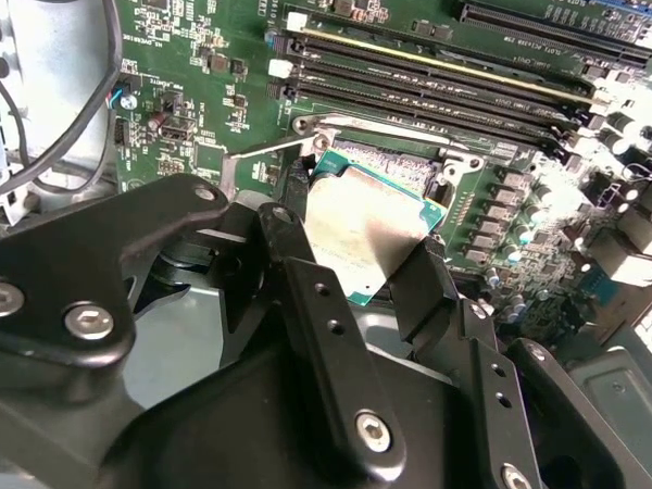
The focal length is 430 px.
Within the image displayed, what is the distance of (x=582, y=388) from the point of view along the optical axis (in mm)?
242

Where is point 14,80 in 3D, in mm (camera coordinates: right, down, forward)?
(-161, -85, 221)

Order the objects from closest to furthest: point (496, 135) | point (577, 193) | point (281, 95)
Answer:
point (281, 95) < point (496, 135) < point (577, 193)

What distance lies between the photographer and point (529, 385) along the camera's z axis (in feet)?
0.35

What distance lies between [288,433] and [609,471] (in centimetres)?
6.9

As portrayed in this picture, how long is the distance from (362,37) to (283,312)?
0.15m

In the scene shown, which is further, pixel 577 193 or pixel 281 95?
pixel 577 193

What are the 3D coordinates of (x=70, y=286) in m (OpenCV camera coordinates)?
(-0.040, 0.007, 0.067)

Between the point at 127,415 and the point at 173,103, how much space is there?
0.18 m

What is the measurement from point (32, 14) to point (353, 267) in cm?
19.8

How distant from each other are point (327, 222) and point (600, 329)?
21.7cm

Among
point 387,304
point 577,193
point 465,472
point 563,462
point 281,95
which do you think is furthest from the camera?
point 387,304

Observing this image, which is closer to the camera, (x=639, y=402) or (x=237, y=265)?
(x=237, y=265)

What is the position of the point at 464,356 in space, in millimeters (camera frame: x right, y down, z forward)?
(32, 26, 98)

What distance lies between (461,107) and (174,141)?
149 millimetres

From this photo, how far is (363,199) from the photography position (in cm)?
14.4

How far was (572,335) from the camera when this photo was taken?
285mm

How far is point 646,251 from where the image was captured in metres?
0.23

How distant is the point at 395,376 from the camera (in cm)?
8.4

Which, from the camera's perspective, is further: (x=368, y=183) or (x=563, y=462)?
(x=368, y=183)

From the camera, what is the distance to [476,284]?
27.5cm

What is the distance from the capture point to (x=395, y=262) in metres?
0.15

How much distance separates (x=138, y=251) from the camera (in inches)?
3.30
